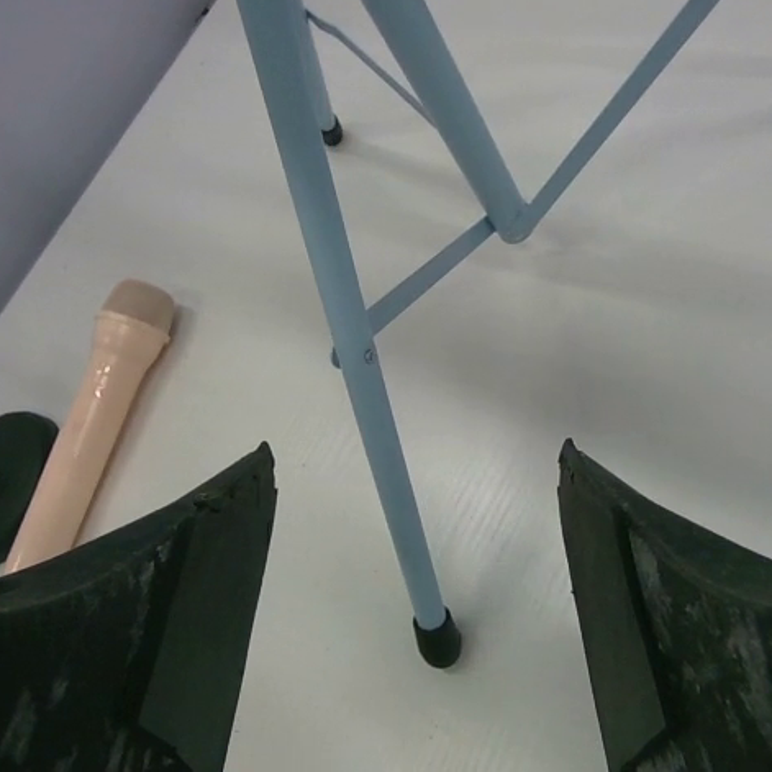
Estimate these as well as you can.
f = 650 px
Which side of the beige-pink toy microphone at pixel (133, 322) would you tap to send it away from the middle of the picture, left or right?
Right
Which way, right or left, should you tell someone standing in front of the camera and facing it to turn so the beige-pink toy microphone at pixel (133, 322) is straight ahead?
Right
